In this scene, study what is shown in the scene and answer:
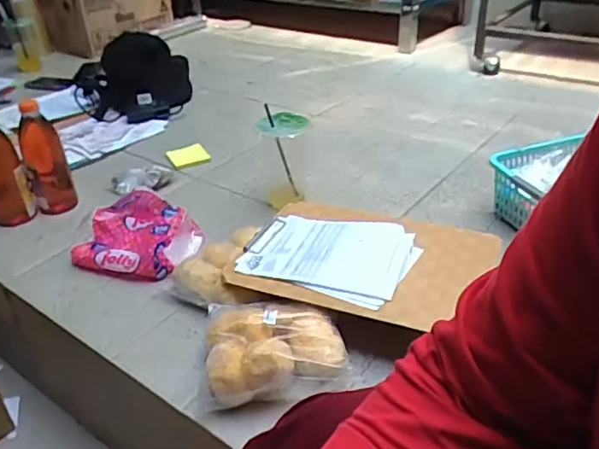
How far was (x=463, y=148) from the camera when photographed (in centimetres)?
121.6

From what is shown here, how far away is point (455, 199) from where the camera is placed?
3.324 feet

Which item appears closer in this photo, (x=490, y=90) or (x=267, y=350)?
(x=267, y=350)

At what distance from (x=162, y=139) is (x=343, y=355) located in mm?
755

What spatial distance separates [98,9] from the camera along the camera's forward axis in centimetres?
176.2

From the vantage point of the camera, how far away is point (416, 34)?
75.61 inches

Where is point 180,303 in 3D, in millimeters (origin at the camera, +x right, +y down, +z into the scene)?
(-164, 109, 762)

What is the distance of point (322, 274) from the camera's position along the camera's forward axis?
701 mm

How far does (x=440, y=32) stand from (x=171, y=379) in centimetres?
164.7

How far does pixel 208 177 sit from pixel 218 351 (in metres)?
0.52

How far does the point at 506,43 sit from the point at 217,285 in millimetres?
1428

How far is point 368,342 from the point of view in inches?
25.83

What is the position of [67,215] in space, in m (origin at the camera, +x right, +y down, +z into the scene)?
(-0.407, -0.016, 0.968)

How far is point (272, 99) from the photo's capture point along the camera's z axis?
153.1 cm

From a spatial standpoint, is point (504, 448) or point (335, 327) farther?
point (335, 327)

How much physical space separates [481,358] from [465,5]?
2123 millimetres

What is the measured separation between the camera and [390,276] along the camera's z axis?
714 mm

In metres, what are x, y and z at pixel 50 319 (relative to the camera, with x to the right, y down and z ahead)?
(-0.346, 0.133, 0.766)

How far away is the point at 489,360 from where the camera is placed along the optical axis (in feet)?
0.97

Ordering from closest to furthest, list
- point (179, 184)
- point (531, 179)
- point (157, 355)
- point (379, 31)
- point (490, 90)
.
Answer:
point (157, 355) < point (531, 179) < point (179, 184) < point (490, 90) < point (379, 31)

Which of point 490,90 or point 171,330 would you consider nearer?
point 171,330

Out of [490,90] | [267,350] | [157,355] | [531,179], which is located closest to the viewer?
[267,350]

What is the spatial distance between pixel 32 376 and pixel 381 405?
829 mm
